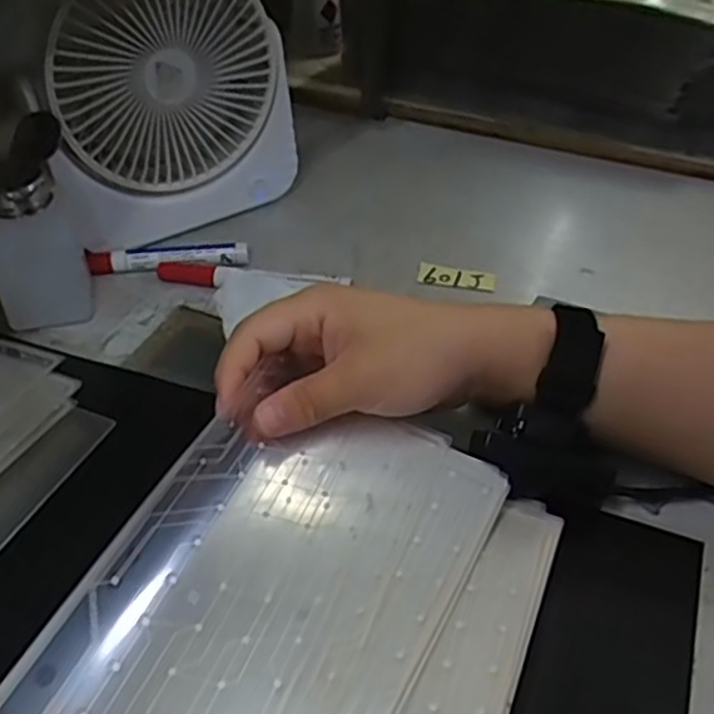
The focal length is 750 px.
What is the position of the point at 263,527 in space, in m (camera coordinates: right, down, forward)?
(-0.041, 0.075, 0.333)

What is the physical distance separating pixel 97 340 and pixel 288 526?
238mm

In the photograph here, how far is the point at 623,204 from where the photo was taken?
643mm

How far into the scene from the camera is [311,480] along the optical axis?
36.3cm

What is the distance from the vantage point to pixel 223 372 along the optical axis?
1.126 feet

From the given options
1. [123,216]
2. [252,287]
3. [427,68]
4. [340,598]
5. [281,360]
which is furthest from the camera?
[427,68]

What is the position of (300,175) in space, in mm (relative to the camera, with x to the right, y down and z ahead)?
(-50, -159, 651)

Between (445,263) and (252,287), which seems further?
(445,263)

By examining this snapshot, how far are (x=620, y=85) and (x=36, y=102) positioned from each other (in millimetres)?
545

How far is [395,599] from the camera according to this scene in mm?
326

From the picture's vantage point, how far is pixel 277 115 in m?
0.59

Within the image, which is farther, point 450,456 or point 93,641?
point 450,456

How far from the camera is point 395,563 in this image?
338 mm

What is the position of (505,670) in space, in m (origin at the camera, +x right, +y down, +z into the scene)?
(0.060, 0.127, 0.304)

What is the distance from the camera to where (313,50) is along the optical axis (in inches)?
36.03

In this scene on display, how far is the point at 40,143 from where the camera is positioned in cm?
47.4

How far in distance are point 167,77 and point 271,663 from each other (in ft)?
1.29

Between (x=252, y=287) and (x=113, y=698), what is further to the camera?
(x=252, y=287)

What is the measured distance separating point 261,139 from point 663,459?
1.266ft

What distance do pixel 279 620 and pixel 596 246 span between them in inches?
17.25

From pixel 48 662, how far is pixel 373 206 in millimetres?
446

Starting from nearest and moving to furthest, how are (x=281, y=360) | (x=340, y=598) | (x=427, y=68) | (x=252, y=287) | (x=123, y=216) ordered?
1. (x=340, y=598)
2. (x=281, y=360)
3. (x=252, y=287)
4. (x=123, y=216)
5. (x=427, y=68)

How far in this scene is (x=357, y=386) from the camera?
1.170 ft
